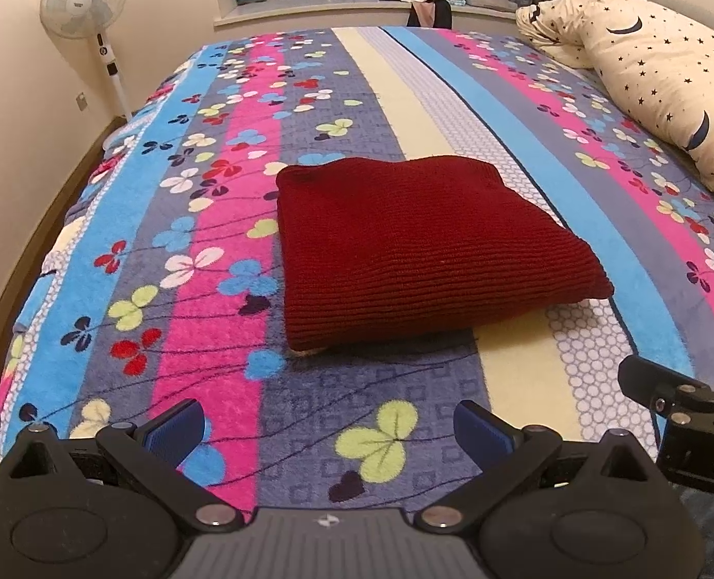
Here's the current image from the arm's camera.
If I'm looking through this camera, how far away is pixel 476,436?
117 mm

Depth estimate for the striped flowered blanket at pixel 218,255, please.
458 mm

What's the depth of the dark red knitted garment at pixel 420,250 in this frame?
342 mm

How far from the striped flowered blanket at pixel 218,255 is the dark red knitted garment at pixel 420,250?
256 mm

how far away is pixel 71,220 from the camera in this shot
530 mm

